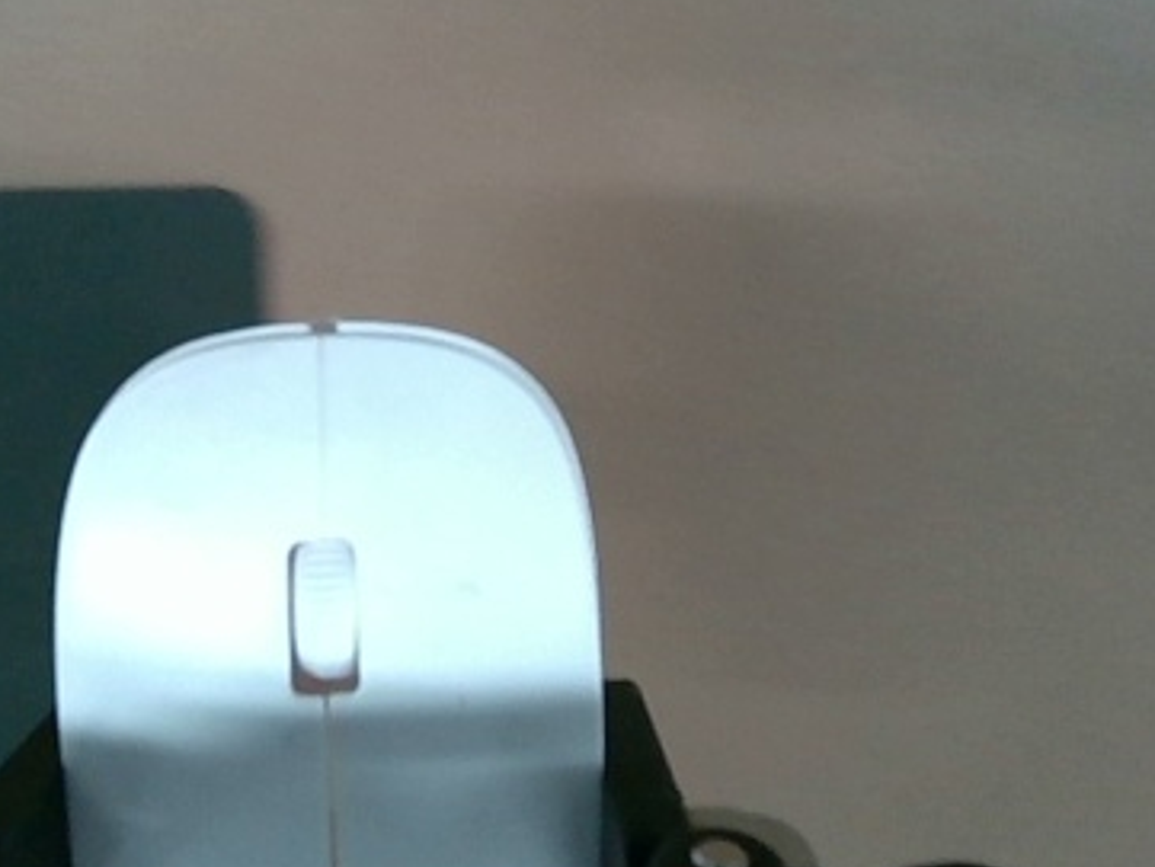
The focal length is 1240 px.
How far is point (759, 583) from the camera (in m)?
0.292
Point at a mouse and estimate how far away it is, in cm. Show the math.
Pixel: (331, 647)
Edges: (59, 691), (599, 691)
Size in the image = 599 - 59 = 540 px
Actual size ~ 5.6 cm
Distance = focal length * actual size / size in the image = 1240 * 5.6 / 540 = 12.9 cm
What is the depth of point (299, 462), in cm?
12.4
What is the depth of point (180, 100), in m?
0.261
